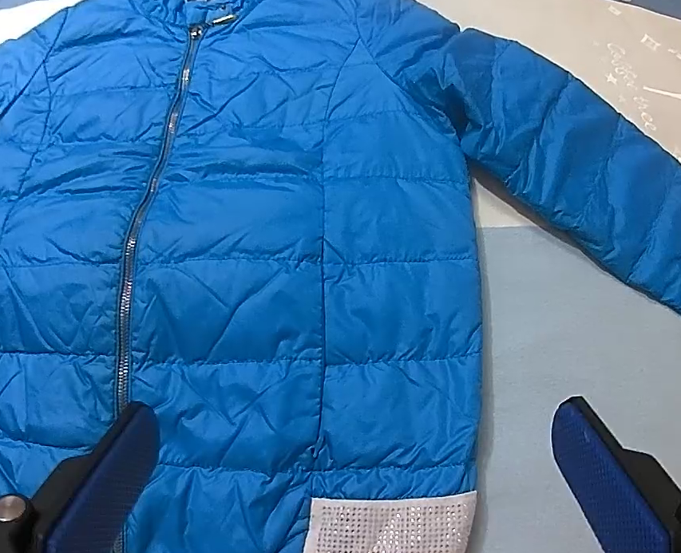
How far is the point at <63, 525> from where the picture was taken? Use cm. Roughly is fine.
7

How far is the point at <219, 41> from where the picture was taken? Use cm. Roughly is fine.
41

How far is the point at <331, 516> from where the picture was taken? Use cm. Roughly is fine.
25

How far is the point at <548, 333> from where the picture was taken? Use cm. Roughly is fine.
31

